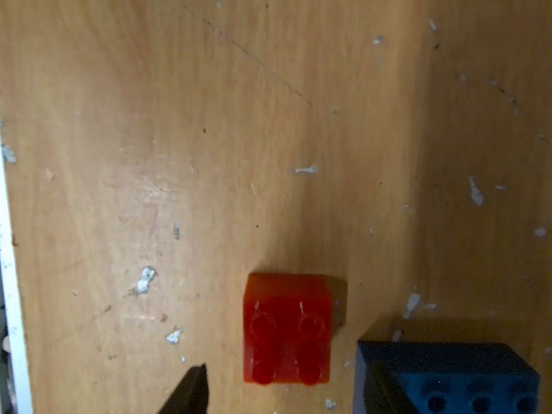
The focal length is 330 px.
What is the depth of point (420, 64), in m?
0.120
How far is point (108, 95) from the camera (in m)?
0.122
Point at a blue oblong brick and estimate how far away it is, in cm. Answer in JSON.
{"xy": [462, 397], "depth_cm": 12.1}
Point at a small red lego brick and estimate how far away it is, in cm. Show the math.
Pixel: (287, 329)
Endpoints: (243, 328), (331, 330)
Size in pixels = sqrt((331 - 243)**2 + (330 - 328)**2) = 88 px
Actual size ~ 3.1 cm
Depth = focal length * actual size / size in pixels = 330 * 3.1 / 88 = 11.6 cm
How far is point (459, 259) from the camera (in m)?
0.131
